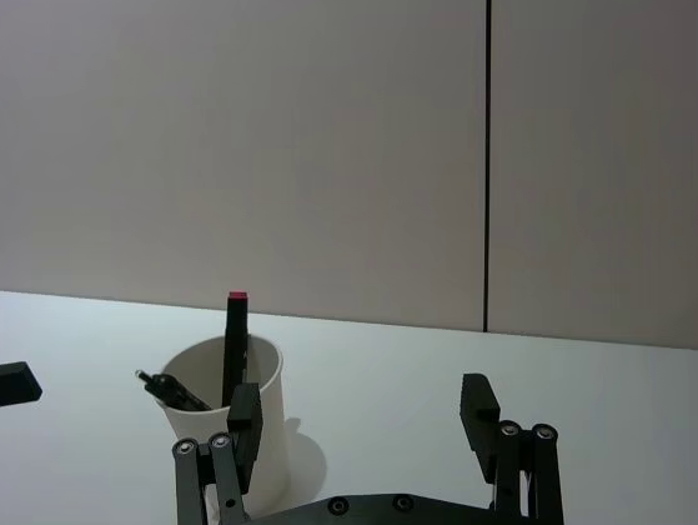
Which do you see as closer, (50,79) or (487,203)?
(487,203)

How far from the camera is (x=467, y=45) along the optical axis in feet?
1.379

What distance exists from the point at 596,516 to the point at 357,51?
0.421 metres

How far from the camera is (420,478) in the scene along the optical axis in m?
0.387

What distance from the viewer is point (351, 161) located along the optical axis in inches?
19.76

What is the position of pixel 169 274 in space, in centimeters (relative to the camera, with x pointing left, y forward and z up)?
(23.6, 64.4, -1.5)

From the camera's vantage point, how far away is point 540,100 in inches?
16.64

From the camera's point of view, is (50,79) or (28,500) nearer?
(28,500)

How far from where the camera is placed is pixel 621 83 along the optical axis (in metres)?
0.397

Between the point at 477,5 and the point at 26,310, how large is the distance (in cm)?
68.5

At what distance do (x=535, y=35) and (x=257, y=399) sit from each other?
0.383 meters

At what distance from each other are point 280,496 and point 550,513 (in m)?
0.305

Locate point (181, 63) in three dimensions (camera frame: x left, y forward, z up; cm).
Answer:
(17.4, 50.4, 20.8)

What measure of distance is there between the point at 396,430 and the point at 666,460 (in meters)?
0.210

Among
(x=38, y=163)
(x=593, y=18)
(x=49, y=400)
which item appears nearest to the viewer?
(x=593, y=18)

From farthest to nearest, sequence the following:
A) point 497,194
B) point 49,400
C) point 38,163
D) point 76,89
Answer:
1. point 38,163
2. point 76,89
3. point 49,400
4. point 497,194

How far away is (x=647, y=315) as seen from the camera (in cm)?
48.2

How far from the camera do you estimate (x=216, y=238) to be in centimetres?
59.6

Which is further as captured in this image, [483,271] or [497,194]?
[483,271]

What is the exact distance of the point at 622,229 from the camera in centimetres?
45.1

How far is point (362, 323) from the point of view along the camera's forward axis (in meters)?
0.590

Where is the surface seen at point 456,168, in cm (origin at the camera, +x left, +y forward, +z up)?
(-10.4, 47.3, 9.1)

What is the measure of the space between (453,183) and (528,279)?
0.127 m
